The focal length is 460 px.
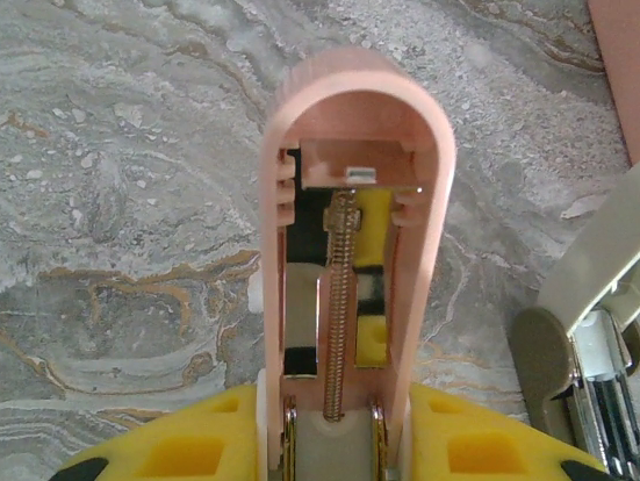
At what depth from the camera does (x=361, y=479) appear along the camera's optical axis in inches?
3.19

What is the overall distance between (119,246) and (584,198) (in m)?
0.168

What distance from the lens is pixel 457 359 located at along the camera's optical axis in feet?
0.474

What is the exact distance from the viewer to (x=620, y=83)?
0.184 metres

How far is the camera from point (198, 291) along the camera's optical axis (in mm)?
138

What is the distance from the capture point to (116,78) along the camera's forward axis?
15.5cm

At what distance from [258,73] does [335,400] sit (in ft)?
0.418

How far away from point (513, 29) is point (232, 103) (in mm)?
127

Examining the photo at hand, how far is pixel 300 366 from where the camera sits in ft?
0.242

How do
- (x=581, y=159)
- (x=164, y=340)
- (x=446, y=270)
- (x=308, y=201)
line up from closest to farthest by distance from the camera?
(x=308, y=201) < (x=164, y=340) < (x=446, y=270) < (x=581, y=159)

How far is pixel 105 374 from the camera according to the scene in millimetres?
126

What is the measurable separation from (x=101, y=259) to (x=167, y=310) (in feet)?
0.083

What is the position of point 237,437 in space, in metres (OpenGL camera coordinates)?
(-0.013, -0.030, -0.069)

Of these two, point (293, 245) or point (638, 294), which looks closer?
point (293, 245)

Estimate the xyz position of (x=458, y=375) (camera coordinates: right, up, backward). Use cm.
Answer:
(4.4, -4.3, -14.3)

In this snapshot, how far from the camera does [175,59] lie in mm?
162

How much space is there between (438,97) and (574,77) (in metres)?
0.066

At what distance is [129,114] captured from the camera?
5.98 inches

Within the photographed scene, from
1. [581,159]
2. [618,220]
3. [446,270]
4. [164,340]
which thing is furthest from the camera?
[581,159]

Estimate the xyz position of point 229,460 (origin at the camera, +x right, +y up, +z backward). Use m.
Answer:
(-0.013, -0.031, -0.063)

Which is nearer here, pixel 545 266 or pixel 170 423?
pixel 170 423

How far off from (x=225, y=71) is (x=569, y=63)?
0.146 meters

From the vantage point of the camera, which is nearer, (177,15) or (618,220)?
(618,220)
